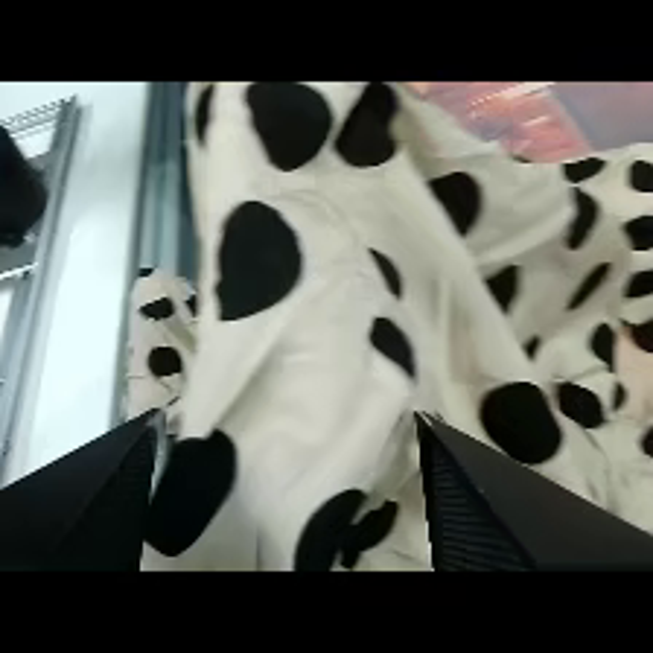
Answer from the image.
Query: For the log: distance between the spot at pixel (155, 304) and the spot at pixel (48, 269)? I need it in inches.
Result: 6.6 in.
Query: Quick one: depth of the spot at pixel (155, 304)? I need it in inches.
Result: 18.8 in.
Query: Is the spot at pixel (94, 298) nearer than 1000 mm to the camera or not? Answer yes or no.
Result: Yes.
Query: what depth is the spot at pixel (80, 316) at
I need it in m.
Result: 0.548 m.
